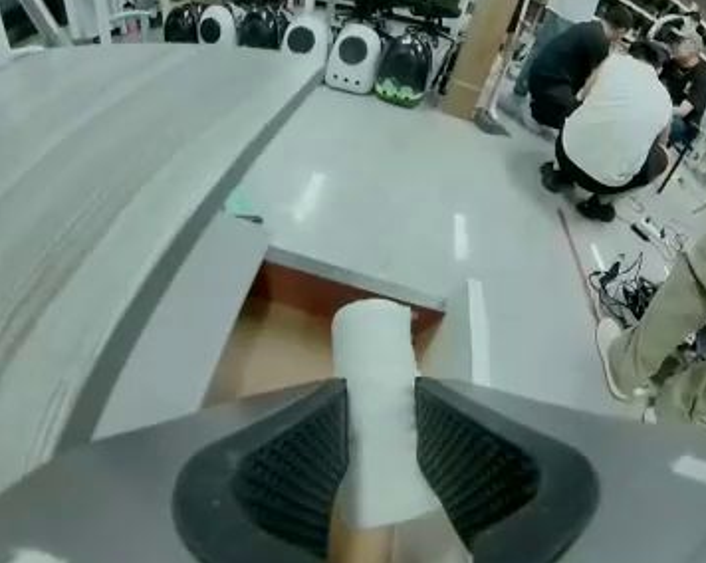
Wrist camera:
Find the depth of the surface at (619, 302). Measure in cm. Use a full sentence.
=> From the lens, the surface at (619, 302) is about 94.5 centimeters away.
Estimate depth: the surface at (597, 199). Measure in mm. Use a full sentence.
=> The estimated depth of the surface at (597, 199) from the camera is 1299 millimeters.
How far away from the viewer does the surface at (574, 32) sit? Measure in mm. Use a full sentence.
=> From the lens, the surface at (574, 32) is about 1140 millimeters away.
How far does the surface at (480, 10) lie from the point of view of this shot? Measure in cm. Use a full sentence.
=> The surface at (480, 10) has a depth from the camera of 112.4 centimeters.
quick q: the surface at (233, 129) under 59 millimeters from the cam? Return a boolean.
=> false
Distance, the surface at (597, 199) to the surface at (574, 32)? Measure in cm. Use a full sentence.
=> Taking depth into account, the surface at (597, 199) and the surface at (574, 32) are 108.1 centimeters apart.
